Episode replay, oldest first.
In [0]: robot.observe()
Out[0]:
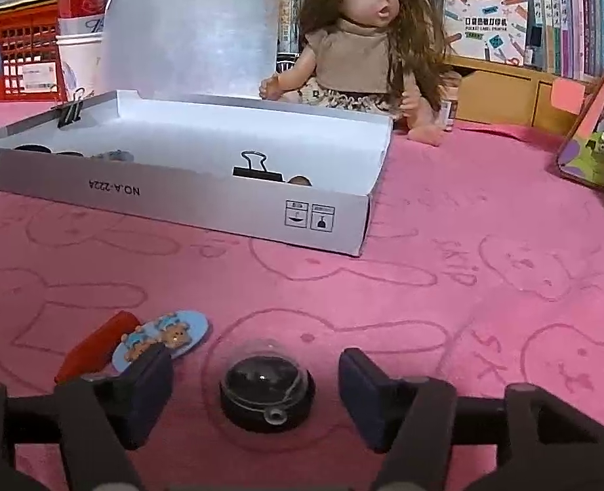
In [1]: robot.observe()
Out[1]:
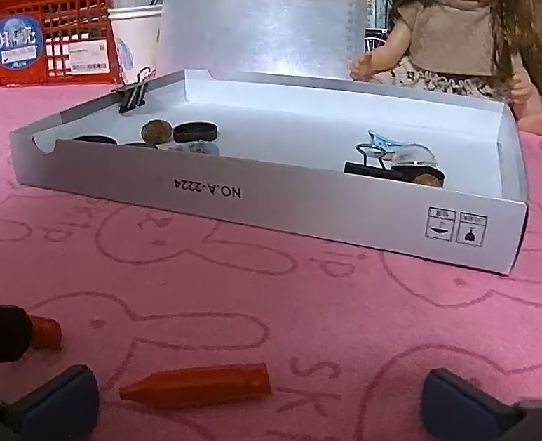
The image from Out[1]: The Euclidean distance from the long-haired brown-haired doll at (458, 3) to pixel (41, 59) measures 53.3 cm.
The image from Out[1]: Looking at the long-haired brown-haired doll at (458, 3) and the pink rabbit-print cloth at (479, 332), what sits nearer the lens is the pink rabbit-print cloth.
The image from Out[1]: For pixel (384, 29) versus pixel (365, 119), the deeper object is pixel (384, 29).
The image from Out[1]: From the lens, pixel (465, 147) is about 37.9 cm away.
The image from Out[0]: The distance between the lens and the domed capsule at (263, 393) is 15.7 cm.
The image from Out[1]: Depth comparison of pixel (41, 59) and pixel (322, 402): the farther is pixel (41, 59).
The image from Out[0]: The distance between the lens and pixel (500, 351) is 20.3 cm.
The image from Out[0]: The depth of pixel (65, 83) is 55.9 cm.
